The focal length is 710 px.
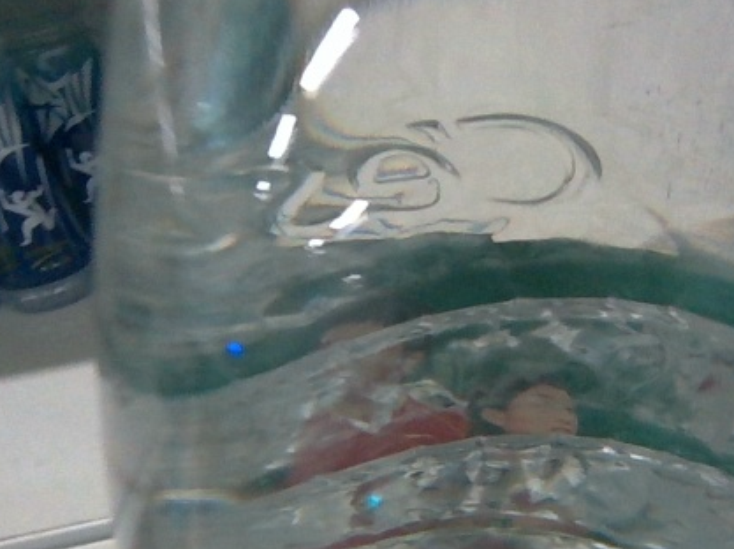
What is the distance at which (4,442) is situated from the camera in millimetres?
377

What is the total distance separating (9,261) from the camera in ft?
1.567

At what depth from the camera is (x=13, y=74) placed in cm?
45.5

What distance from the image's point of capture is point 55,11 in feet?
1.556

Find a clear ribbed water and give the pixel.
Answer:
(521, 439)

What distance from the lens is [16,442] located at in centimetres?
37.5

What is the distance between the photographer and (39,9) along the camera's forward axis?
0.467 meters

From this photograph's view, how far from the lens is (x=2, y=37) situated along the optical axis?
45.0cm
